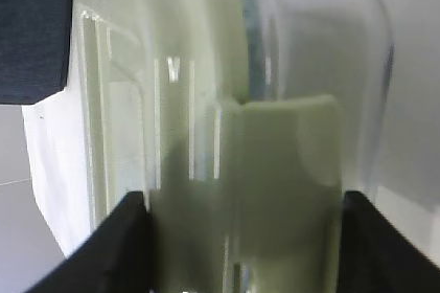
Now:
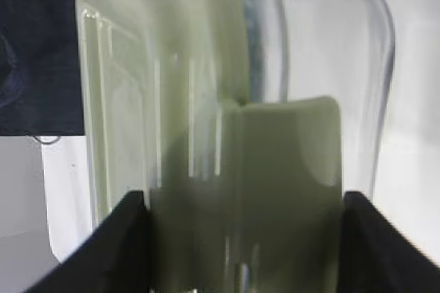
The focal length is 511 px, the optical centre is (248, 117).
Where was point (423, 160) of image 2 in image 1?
hidden
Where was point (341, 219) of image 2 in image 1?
on the gripper
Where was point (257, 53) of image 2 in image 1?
moved
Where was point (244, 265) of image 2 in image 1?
moved
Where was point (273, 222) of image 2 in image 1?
moved
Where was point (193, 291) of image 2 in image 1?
moved
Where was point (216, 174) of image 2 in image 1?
moved
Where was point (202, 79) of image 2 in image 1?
moved
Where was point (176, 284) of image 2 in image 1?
moved
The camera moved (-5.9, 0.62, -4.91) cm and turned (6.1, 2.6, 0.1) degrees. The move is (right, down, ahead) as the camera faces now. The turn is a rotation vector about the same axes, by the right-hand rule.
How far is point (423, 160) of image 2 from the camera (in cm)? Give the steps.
In image 1: hidden, so can't triangulate
Estimated depth ≈ 22.0 cm
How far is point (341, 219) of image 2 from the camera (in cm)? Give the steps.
In image 1: it moves with the camera, so can't triangulate
Estimated depth ≈ 10.6 cm
